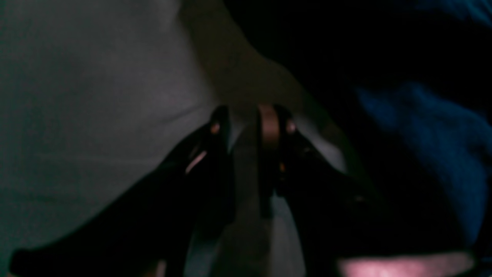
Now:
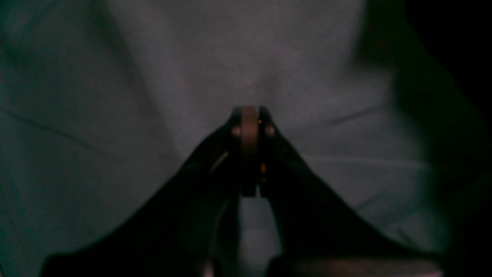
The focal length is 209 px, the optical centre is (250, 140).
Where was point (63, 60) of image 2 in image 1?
out of view
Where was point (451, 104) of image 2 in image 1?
[275, 82]
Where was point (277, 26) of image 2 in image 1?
[98, 17]
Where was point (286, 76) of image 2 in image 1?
[114, 70]
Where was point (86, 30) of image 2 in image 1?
out of view
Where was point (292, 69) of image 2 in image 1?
[120, 62]
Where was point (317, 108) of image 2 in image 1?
[152, 101]
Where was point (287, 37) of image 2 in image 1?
[110, 28]
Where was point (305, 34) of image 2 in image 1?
[129, 24]
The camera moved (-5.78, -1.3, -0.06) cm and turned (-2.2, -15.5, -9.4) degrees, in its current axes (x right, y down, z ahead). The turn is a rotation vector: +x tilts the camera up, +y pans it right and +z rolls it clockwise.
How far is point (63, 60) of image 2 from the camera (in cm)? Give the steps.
In image 1: out of view, so can't triangulate
Depth by eye ≈ 16.4 cm
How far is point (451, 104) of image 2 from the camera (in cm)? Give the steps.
In image 1: (275, 82)
Lens distortion: small
Without the rotation = (275, 82) rotated by (2.2, 15.5, 9.4) degrees = (347, 78)
Disparity in x = 347 - 451 = -104 px
Pixels from centre = 347 - 250 = 97 px
Depth = (focal length × move right - pixels from centre × move ahead) / disparity = (209 × (-5.78) - 97 × (-0.06)) / (-104) = (-1208.02 - (-5.82)) / (-104) = -1202.2 / (-104) = 11.6 cm
